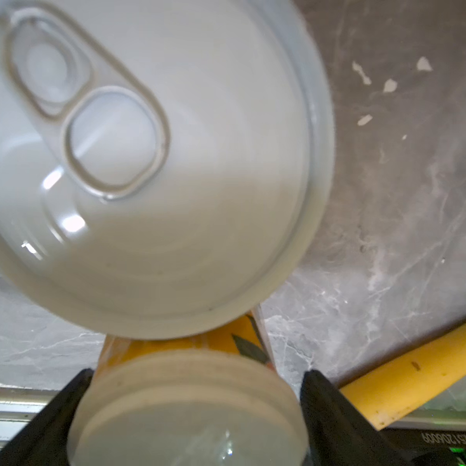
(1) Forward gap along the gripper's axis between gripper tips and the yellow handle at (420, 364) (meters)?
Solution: 0.041
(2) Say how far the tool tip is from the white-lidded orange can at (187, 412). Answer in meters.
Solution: 0.038
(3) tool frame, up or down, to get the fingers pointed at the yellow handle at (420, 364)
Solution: down
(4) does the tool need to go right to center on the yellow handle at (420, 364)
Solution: Yep.
